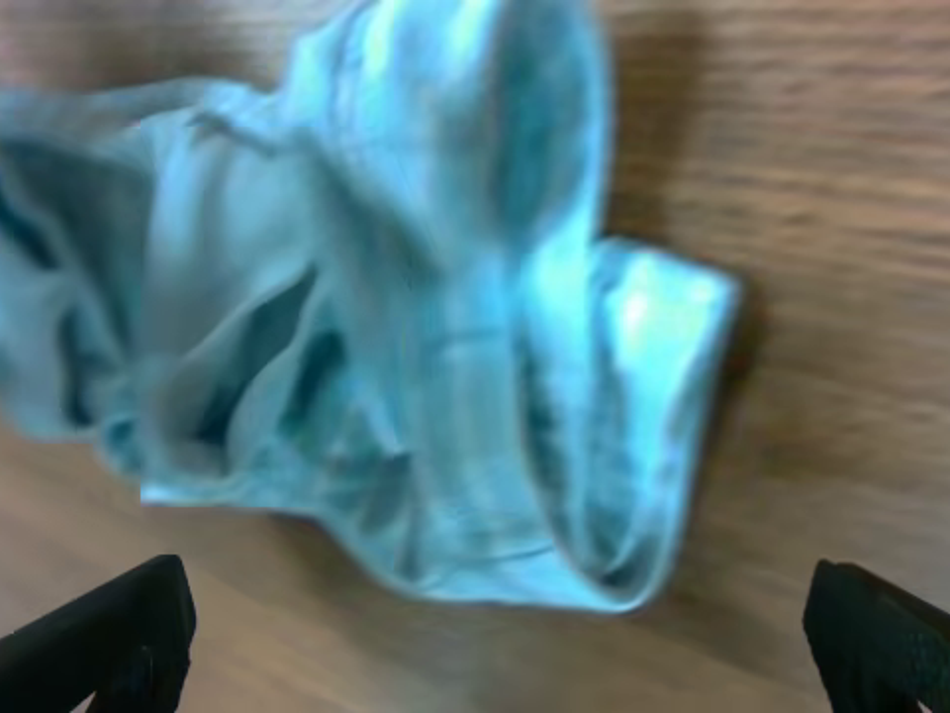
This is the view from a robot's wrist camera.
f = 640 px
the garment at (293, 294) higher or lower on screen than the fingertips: higher
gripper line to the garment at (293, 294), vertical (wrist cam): up: 0.03m
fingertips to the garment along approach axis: 0.05m
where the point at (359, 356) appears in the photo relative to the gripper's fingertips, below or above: above
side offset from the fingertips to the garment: left: 0.04m
